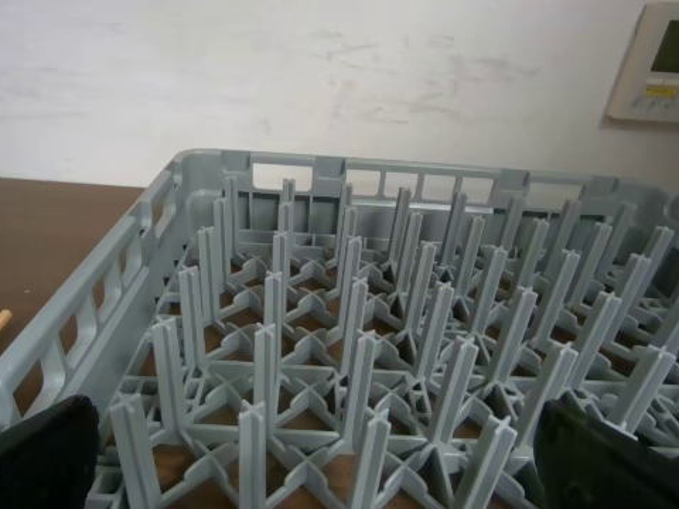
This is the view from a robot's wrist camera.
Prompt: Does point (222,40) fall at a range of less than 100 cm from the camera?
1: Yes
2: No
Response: 1: Yes

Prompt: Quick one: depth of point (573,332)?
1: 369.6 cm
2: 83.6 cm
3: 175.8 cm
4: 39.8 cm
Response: 4: 39.8 cm

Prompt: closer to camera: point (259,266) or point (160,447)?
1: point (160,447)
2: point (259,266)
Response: 1: point (160,447)

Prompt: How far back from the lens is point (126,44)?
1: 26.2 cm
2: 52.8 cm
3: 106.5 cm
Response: 2: 52.8 cm

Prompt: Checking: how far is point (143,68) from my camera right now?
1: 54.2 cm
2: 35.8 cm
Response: 1: 54.2 cm

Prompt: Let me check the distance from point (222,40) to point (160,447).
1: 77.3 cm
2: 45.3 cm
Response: 2: 45.3 cm

